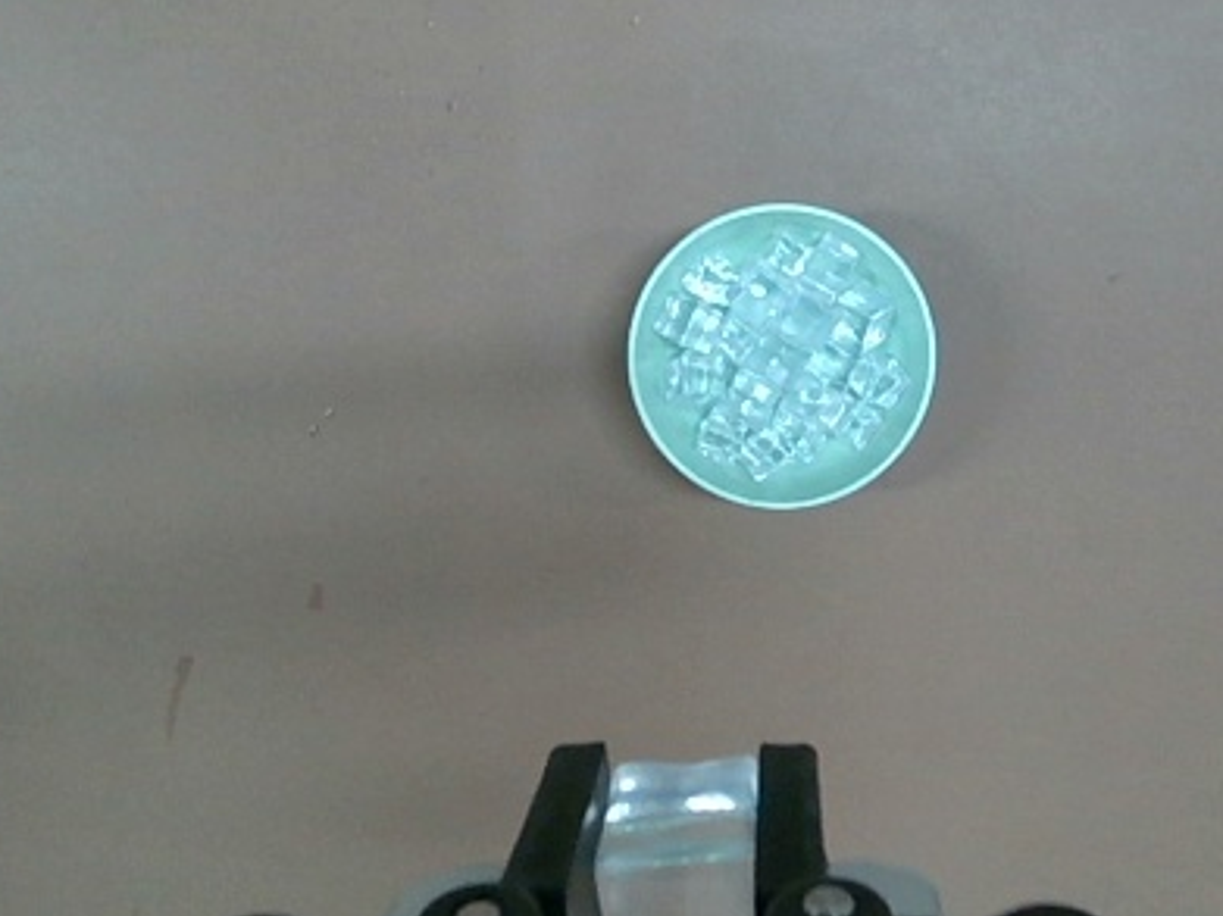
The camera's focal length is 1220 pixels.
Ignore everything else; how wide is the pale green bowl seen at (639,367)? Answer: roughly 13.7 cm
